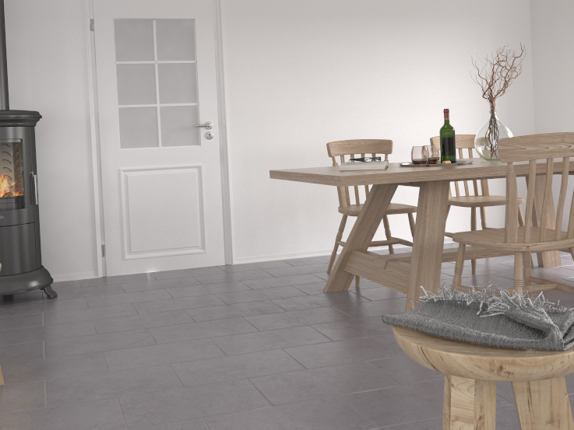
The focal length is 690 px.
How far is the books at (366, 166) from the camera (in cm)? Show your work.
Edges: (339, 165), (388, 164)
Actual size ≈ 25.9 cm
Apparent size = √((388 − 339)² + (165 − 164)²) = 49 px
Depth = focal length × actual size / apparent size = 690 × 25.9 / 49 = 364.7 cm
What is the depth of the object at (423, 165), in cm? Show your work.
Edges: (399, 164), (472, 162)
Actual size ≈ 39.8 cm
Apparent size = √((472 − 399)² + (164 − 162)²) = 73 px
Depth = focal length × actual size / apparent size = 690 × 39.8 / 73 = 376.2 cm
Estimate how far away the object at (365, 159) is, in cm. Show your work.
Edges: (349, 160), (381, 159)
Actual size ≈ 16.8 cm
Apparent size = √((381 − 349)² + (160 − 159)²) = 32 px
Depth = focal length × actual size / apparent size = 690 × 16.8 / 32 = 362.2 cm
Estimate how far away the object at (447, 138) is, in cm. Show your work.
Edges: (447, 108), (448, 162)
Actual size ≈ 29.3 cm
Apparent size = √((448 − 447)² + (162 − 108)²) = 54 px
Depth = focal length × actual size / apparent size = 690 × 29.3 / 54 = 374.4 cm
